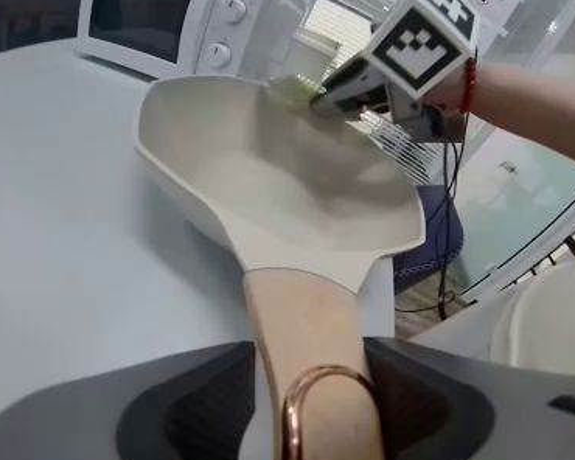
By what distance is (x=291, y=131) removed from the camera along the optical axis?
11.87 inches

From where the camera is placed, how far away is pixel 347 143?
11.69 inches

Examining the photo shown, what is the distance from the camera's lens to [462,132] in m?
0.21

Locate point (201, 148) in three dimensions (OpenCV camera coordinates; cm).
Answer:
(-9.0, -8.5, 22.8)

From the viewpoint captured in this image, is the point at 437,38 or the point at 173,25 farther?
the point at 173,25

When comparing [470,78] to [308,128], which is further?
[308,128]

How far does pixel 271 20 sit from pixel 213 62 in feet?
0.40

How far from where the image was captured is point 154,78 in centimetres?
38.6

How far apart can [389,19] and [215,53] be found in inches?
12.13

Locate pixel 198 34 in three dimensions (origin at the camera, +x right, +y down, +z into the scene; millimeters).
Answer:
(-147, -315, 301)

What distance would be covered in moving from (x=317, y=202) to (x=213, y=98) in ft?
0.60

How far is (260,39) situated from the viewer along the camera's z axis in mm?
330

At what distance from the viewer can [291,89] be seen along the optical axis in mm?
267

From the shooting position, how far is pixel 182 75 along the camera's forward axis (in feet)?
1.16

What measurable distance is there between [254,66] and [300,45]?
9.2 centimetres

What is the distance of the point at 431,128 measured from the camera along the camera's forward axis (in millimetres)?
219

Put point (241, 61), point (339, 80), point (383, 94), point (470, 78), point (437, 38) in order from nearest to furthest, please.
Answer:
1. point (437, 38)
2. point (470, 78)
3. point (383, 94)
4. point (339, 80)
5. point (241, 61)

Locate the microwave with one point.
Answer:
(173, 0)
